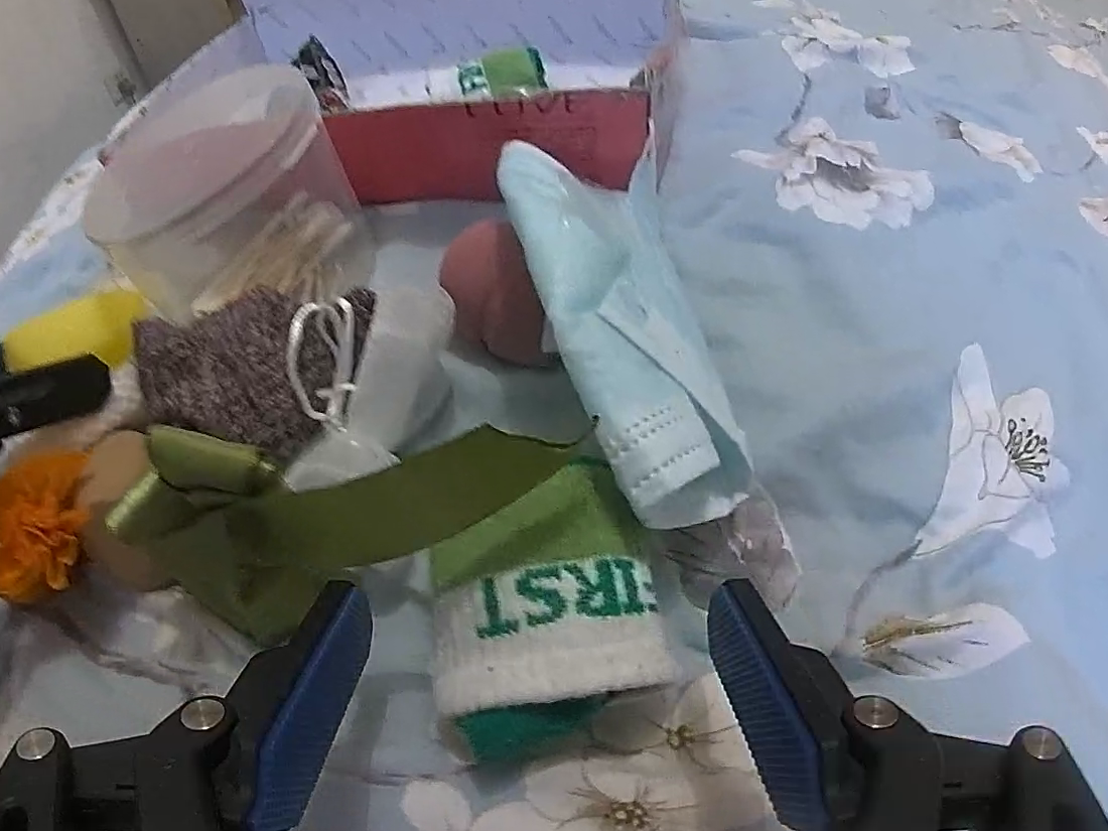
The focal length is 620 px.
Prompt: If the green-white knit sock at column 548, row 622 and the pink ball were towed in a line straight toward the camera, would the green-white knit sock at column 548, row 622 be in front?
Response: yes

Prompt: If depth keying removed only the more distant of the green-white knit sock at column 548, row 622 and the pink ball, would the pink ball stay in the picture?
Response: no

